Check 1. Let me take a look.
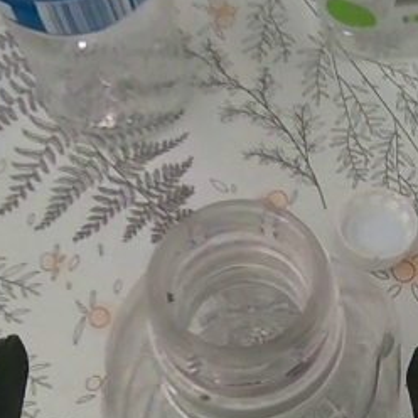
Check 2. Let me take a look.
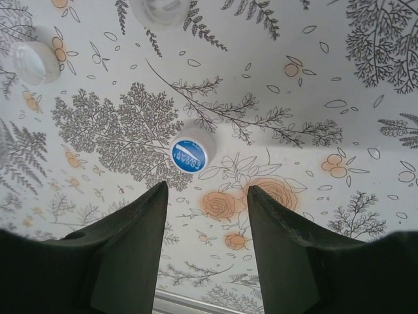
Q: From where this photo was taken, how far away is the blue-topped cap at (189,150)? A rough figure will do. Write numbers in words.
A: One hundred seventy-three millimetres.
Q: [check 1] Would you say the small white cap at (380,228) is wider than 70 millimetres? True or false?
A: False.
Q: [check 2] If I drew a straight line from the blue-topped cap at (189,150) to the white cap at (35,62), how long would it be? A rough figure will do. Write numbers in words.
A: One hundred thirty millimetres.
